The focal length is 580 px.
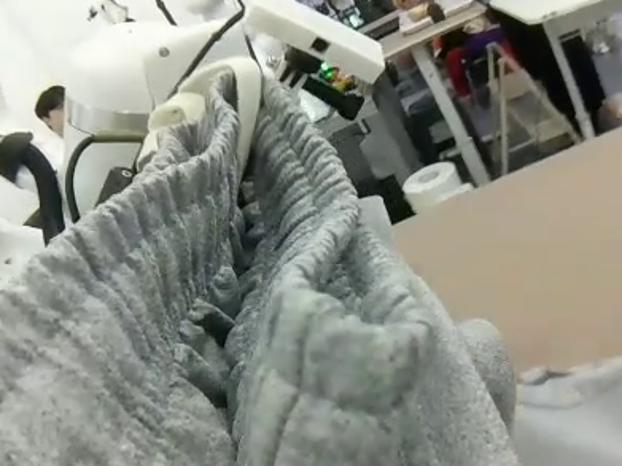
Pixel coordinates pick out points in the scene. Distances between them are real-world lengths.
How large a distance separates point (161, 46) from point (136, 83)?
27 mm

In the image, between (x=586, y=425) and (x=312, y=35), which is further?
(x=586, y=425)

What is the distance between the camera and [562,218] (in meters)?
0.573

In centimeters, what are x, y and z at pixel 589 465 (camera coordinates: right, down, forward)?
(18.0, 14.3, 31.8)

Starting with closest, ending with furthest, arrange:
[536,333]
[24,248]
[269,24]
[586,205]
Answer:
1. [269,24]
2. [536,333]
3. [586,205]
4. [24,248]

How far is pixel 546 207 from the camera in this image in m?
0.607

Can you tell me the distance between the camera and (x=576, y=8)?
1.349 metres

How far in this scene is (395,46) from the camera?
79.77 inches

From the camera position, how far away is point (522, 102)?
2.356m

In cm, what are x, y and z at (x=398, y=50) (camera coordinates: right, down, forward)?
(31.0, -65.5, 197.7)

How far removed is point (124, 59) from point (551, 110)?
2251 mm

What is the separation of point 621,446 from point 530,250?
0.270 metres

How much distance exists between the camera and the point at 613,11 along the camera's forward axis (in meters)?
1.368

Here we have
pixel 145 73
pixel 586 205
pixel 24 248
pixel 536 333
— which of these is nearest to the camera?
pixel 145 73

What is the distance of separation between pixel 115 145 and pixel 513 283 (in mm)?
377

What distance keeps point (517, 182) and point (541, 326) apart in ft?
0.934

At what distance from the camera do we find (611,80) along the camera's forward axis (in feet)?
9.733

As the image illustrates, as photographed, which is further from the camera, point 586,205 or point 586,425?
point 586,205

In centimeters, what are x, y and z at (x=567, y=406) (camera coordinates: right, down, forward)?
(18.4, 11.9, 37.1)

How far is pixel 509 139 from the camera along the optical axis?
245.7 cm

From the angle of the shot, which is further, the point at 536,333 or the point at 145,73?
the point at 536,333

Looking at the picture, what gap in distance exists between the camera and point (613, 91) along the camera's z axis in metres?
2.862

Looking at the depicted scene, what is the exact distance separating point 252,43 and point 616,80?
3.273 m
